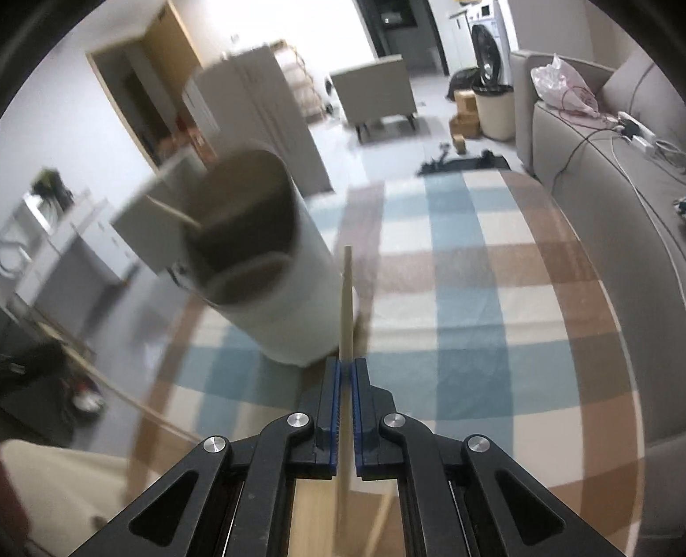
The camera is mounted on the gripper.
the point at (132, 162) camera range	1745 mm
the point at (428, 272) to the point at (488, 384) dist	135 mm
the point at (422, 87) depth estimate	2273 mm
depth order the point at (428, 272) vs the point at (488, 384) - farther	the point at (428, 272)
dist the point at (295, 389) to the point at (422, 87)	3080 mm
Euclidean the point at (132, 162)–the point at (187, 181)	1594 mm
